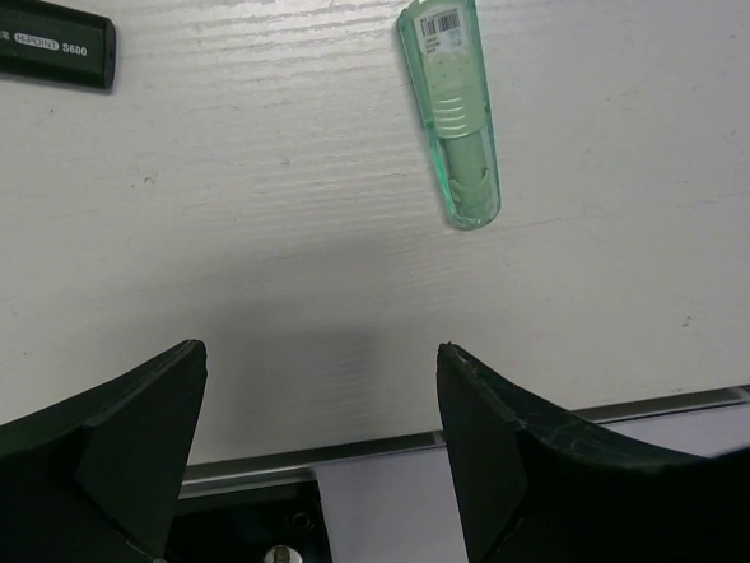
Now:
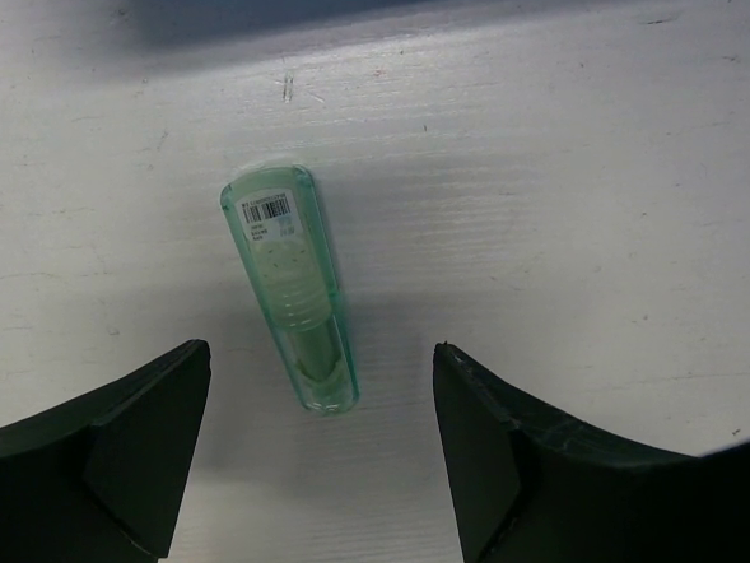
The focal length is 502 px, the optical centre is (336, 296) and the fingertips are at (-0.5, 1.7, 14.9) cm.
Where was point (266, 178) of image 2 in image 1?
out of view
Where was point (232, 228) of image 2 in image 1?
[406, 47]
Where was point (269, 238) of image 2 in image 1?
[441, 50]
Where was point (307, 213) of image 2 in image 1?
[471, 28]
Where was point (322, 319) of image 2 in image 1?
[477, 126]
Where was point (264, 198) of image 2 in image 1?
[440, 12]
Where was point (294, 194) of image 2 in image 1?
[463, 10]
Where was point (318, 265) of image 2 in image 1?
[478, 75]
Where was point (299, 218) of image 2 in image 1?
[466, 32]
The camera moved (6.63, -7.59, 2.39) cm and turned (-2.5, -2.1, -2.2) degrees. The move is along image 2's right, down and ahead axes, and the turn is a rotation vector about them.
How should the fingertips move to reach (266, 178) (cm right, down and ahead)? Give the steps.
Same point in image 1: out of view, so can't triangulate
Depth ~ 14.2 cm
Right of the camera = (x - centre x) * depth / focal length = (266 - 336) * 14.2 / 502 = -2.0 cm
Down from the camera = (y - centre y) * depth / focal length = (178 - 296) * 14.2 / 502 = -3.3 cm
Offset = (right, down, depth) - fingertips = (-2.0, -3.3, 14.2) - (-0.5, 1.7, 14.9) = (-1.5, -5.0, -0.7) cm
Between the fingers? no
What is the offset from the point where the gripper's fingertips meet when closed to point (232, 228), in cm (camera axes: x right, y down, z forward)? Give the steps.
Same point in image 1: (406, 47)
Lens distortion: small
With the camera's turn undone = (406, 47) rotated by (2.5, 2.1, 2.2) degrees = (437, 21)
Parallax in y = 21 - 228 = -207 px
Pixels from centre = 21 - 296 = -275 px
Depth = (focal length * move down - pixels from centre * move ahead) / parallax = (502 * (-7.59) - (-275) * 2.39) / (-207) = (-3810.18 - (-657.25)) / (-207) = -3152.93 / (-207) = 15.2 cm
Right of the camera = (x - centre x) * depth / focal length = (232 - 336) * 15.2 / 502 = -3.1 cm
Down from the camera = (y - centre y) * depth / focal length = (228 - 296) * 15.2 / 502 = -2.1 cm
Offset = (right, down, depth) - fingertips = (-3.1, -2.1, 15.2) - (-0.5, 1.7, 14.9) = (-2.6, -3.8, 0.3) cm
Between the fingers? no
